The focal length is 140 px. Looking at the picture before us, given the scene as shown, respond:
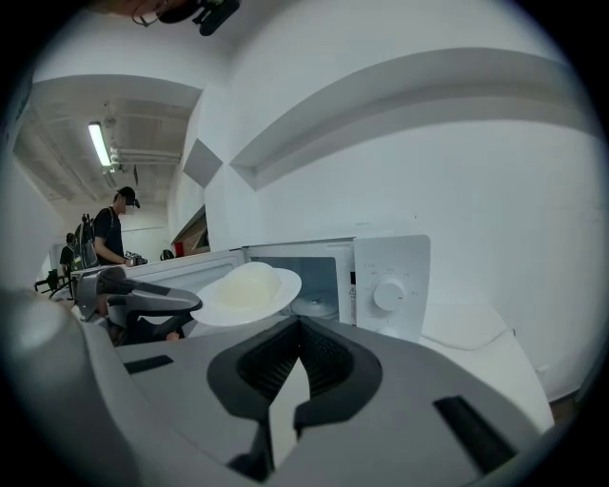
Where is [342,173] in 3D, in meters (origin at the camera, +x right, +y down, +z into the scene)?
(0.141, -0.253, 0.480)

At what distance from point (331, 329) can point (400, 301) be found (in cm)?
12.2

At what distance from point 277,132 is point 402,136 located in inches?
18.60

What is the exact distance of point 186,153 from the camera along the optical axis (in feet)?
2.319

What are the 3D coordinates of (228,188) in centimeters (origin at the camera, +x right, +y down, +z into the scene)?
(-39.5, -29.0, 68.6)

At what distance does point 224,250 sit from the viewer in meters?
0.359

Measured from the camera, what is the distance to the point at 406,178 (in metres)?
0.356

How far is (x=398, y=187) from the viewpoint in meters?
0.376

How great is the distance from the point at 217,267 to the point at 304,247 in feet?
0.820

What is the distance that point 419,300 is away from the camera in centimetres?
13.9

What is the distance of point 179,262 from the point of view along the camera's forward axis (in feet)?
0.895

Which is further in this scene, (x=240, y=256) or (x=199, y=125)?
(x=199, y=125)

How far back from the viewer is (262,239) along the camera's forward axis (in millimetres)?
809

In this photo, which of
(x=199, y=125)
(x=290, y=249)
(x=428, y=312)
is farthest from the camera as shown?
(x=199, y=125)

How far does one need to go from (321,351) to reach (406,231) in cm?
43.9

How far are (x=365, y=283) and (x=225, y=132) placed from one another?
0.992m

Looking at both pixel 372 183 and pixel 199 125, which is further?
pixel 199 125

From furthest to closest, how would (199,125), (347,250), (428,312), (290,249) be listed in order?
(199,125)
(428,312)
(290,249)
(347,250)

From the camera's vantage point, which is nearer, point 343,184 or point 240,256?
point 240,256

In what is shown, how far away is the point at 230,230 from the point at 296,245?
1.788 ft

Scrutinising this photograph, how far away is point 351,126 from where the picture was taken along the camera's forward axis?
1.391 ft

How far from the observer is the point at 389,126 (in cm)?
34.9

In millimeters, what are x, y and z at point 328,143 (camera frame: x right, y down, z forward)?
(100, -392, 489)
